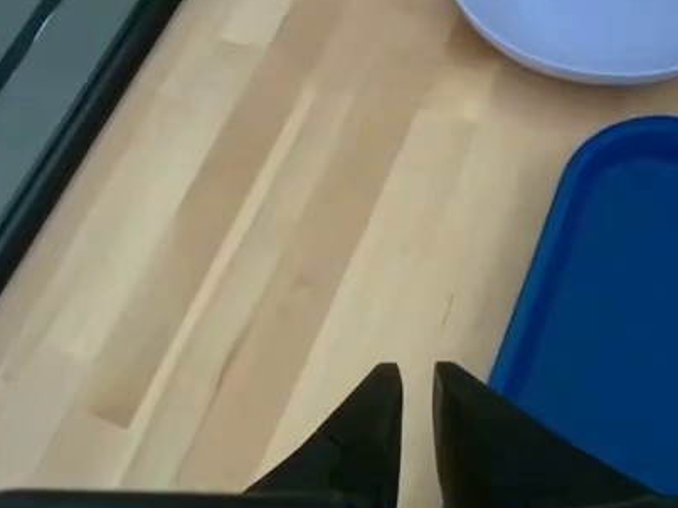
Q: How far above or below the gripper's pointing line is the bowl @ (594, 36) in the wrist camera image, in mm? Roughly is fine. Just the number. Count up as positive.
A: +103
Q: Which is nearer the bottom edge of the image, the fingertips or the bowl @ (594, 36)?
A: the fingertips
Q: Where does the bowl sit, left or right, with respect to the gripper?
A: right
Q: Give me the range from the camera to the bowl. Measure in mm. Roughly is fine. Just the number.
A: 429
